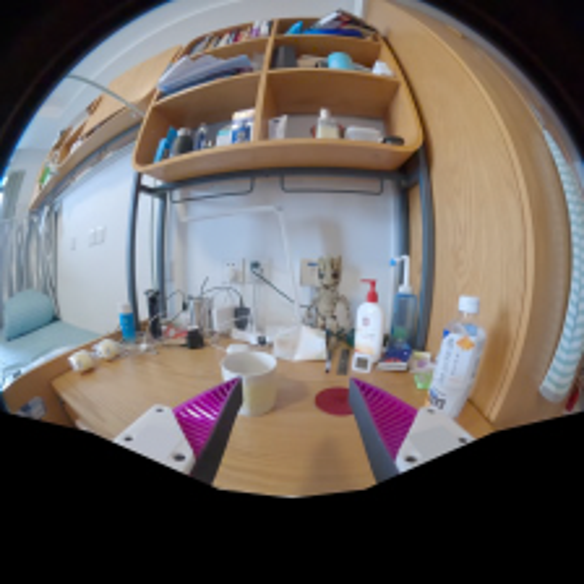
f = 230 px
<question>Looking at this photo, would you say the wall shelf at column 275, row 105 is nearer to the camera than the spot at pixel column 215, row 233? Return a boolean.</question>
<answer>True</answer>
<question>From the camera, how far is the spot at pixel column 449, row 256? In cm, please. No need to be exact.</question>
<answer>42</answer>
<question>I want to know how far the spot at pixel column 381, row 173 is from the camera. In cm, please. No need to be exact.</question>
<answer>55</answer>
